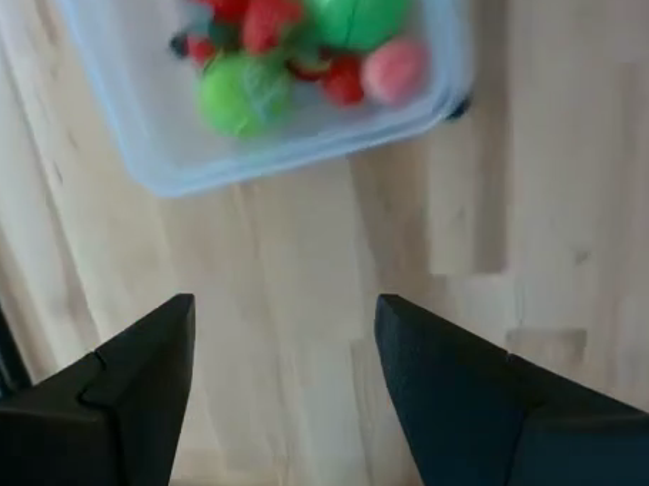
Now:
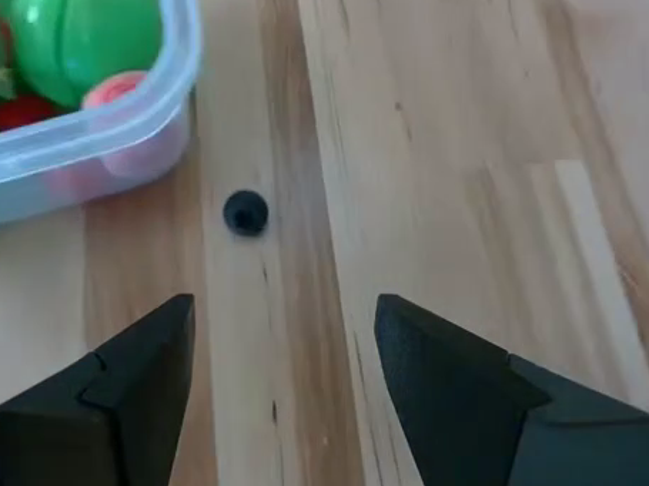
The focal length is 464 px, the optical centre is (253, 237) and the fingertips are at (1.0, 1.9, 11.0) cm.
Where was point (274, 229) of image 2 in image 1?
[472, 113]
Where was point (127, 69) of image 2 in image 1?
[395, 35]
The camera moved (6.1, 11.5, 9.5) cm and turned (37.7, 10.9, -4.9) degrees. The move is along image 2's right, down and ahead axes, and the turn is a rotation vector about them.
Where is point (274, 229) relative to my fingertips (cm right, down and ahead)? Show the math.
Same point in image 1: (472, 113)
Lens distortion: small
With the camera's turn undone = (472, 113) rotated by (-37.7, -10.9, 4.9) degrees = (375, 446)
Disparity in y = 446 − 229 = 217 px
Pixels from centre = 446 − 237 = 209 px
Depth = (focal length × move down − pixels from centre × move ahead) / disparity = (464 × 11.5 − 209 × 9.5) / 217 = (5336 − 1985.5) / 217 = 3350.5 / 217 = 15.4 cm
Right of the camera = (x − centre x) × depth / focal length = (274 − 253) × 15.4 / 464 = 0.7 cm
Down from the camera = (y − centre y) × depth / focal length = (229 − 237) × 15.4 / 464 = -0.3 cm
From the fingertips = (right, down, depth) − fingertips = (0.7, -0.3, 15.4) − (1.0, 1.9, 11.0) = (-0.3, -2.2, 4.4) cm
Between the fingers? no
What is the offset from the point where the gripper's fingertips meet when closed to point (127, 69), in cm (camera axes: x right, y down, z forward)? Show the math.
Same point in image 1: (395, 35)
Lens distortion: small
With the camera's turn undone = (395, 35) rotated by (-37.7, -10.9, 4.9) degrees = (298, 364)
Disparity in y = 364 − 69 = 295 px
Pixels from centre = 364 − 237 = 127 px
Depth = (focal length × move down − pixels from centre × move ahead) / disparity = (464 × 11.5 − 127 × 9.5) / 295 = (5336 − 1206.5) / 295 = 4129.5 / 295 = 14.0 cm
Right of the camera = (x − centre x) × depth / focal length = (127 − 253) × 14.0 / 464 = -3.8 cm
Down from the camera = (y − centre y) × depth / focal length = (69 − 237) × 14.0 / 464 = -5.1 cm
From the fingertips = (right, down, depth) − fingertips = (-3.8, -5.1, 14.0) − (1.0, 1.9, 11.0) = (-4.8, -7.0, 3.0) cm
Between the fingers? no
